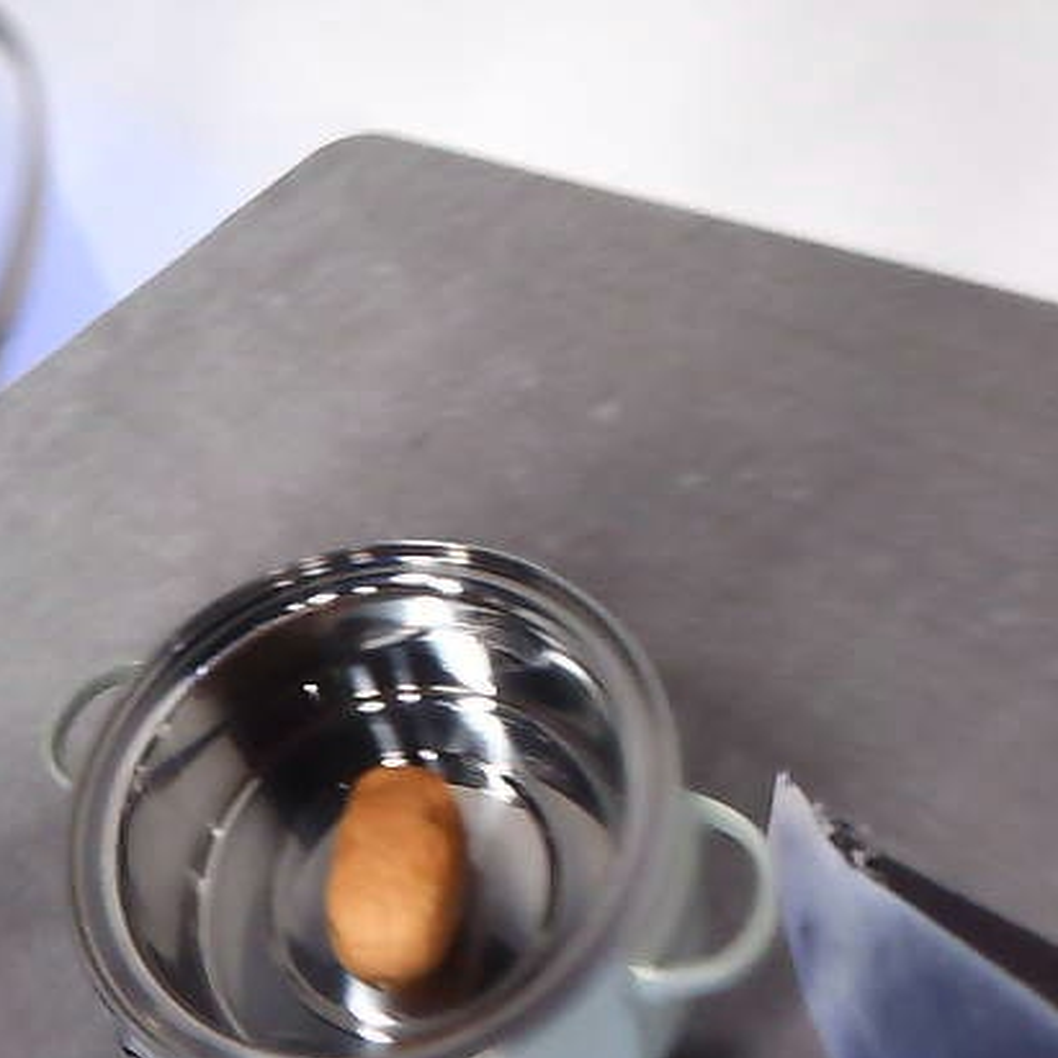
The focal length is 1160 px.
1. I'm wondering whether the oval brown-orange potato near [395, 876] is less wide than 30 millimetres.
No
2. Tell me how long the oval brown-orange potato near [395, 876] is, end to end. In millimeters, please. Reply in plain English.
That's around 87 millimetres.
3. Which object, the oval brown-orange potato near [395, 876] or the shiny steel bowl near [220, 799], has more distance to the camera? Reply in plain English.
The shiny steel bowl sits farther back.
